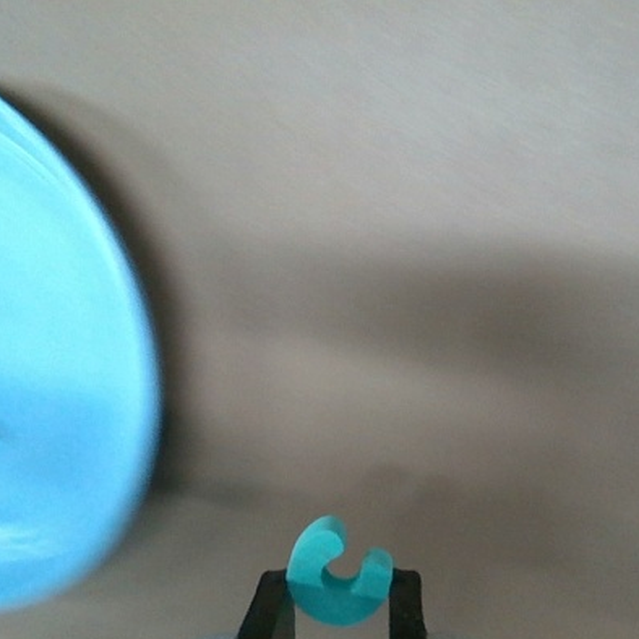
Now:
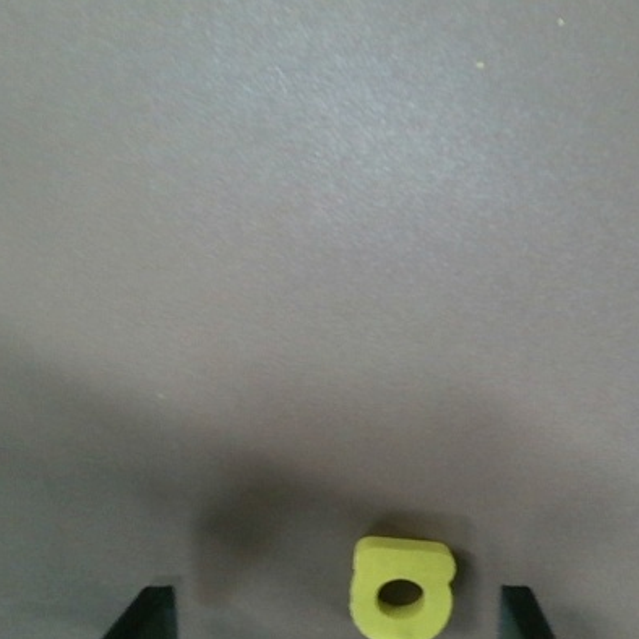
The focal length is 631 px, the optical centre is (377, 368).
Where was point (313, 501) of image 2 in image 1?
out of view
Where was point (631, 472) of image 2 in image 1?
out of view
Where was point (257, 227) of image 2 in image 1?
out of view
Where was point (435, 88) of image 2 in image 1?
out of view
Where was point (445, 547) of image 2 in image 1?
out of view
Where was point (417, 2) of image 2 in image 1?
out of view
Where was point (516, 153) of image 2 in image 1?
out of view
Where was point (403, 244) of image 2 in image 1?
out of view
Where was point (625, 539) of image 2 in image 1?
out of view
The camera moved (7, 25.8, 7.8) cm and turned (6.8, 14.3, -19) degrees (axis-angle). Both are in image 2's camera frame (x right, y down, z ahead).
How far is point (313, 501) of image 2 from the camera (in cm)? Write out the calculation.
Same point in image 1: out of view, so can't triangulate
Depth ≈ 15.2 cm
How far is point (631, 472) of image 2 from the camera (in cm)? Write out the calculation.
Same point in image 1: out of view, so can't triangulate
Depth ≈ 15.2 cm
